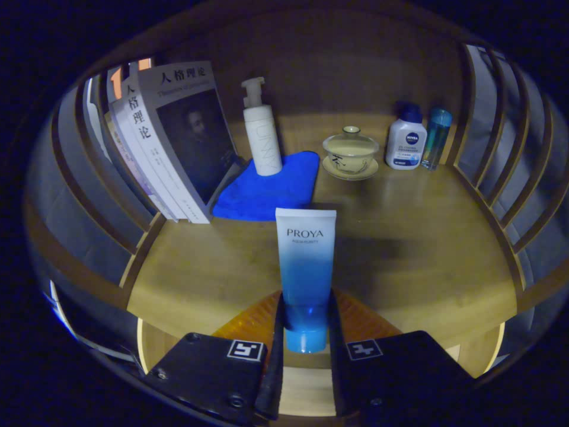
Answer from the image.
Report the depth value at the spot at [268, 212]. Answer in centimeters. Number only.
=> 23.8
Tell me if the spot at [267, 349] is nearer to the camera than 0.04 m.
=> No
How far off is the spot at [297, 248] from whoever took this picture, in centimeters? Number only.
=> 11.3
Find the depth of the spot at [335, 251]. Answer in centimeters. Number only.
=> 18.5
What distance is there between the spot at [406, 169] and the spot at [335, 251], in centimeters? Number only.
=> 21.3
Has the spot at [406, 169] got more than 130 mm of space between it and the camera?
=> Yes
